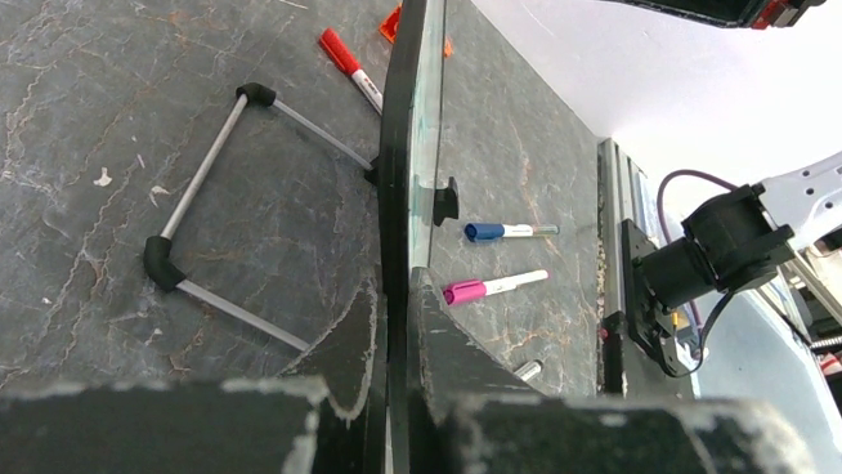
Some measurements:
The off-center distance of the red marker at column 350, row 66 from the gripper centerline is 4 cm left.
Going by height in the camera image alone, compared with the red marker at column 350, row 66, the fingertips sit lower.
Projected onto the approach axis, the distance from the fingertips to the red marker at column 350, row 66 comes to 28 cm.
